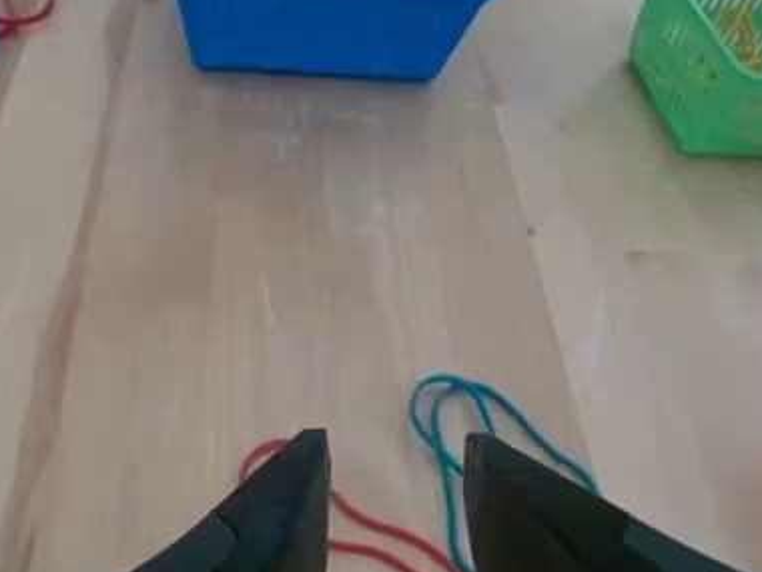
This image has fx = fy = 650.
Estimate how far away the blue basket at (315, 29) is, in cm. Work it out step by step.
Physical span ~ 13.1 cm
Edges: (185, 31), (464, 31)
Apparent span = 464 - 185 = 279 px
Distance from the camera = focal length * physical span / apparent span = 650 * 13.1 / 279 = 30.5 cm
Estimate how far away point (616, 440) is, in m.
0.244
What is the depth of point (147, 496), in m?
0.202
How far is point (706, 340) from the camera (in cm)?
28.0
